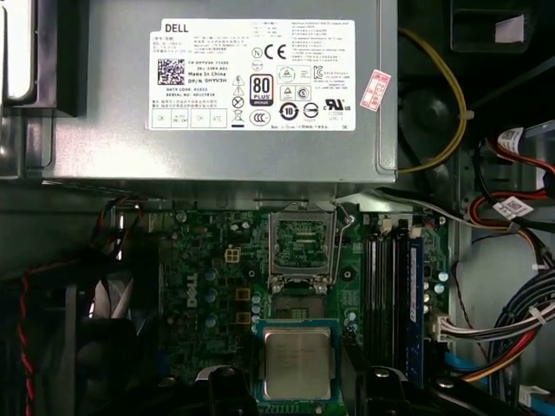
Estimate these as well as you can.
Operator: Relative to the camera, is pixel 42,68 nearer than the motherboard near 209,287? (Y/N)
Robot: Y
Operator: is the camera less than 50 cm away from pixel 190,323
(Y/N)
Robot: Y
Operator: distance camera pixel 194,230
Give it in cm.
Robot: 26.8
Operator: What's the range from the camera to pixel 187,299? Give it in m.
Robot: 0.268
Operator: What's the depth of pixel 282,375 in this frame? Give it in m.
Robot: 0.150
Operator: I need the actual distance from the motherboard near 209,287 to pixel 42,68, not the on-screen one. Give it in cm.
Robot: 18.8
